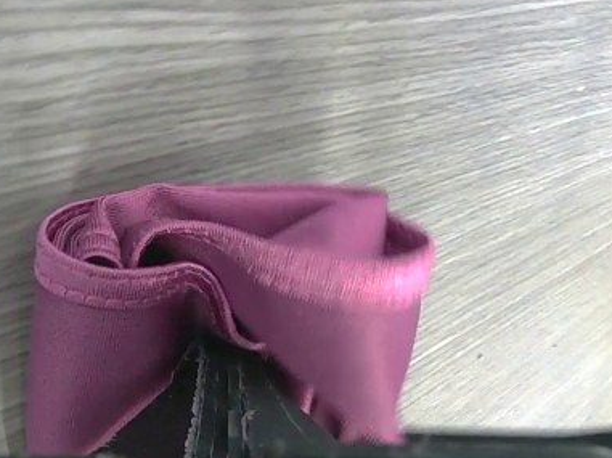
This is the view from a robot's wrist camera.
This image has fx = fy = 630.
Of the surface at <534, 34> and the surface at <277, 126>, the more remote from the camera is the surface at <534, 34>.
The camera sees the surface at <355, 4> at a depth of 15.9 centimetres.
The camera sees the surface at <465, 225> at a depth of 23.0 centimetres.
Looking through the camera, the surface at <42, 394> is about 11.7 centimetres away.
Between the surface at <103, 42> and the surface at <306, 57>, the one closer to the camera is the surface at <103, 42>.
Measured point to point, the surface at <355, 4> and the surface at <42, 394> are 11.5 centimetres apart.
A string stretched from the surface at <277, 126> to the surface at <103, 42> would measure 4.9 centimetres.
